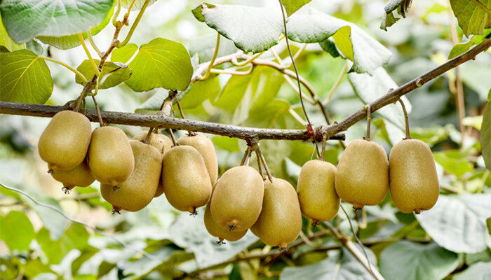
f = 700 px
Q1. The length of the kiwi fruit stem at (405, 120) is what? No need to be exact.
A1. 4 cm

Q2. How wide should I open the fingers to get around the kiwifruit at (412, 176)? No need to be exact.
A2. 4 cm

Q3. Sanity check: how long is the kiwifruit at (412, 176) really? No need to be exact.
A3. 6 cm

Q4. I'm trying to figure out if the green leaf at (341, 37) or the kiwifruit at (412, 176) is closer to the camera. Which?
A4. The kiwifruit

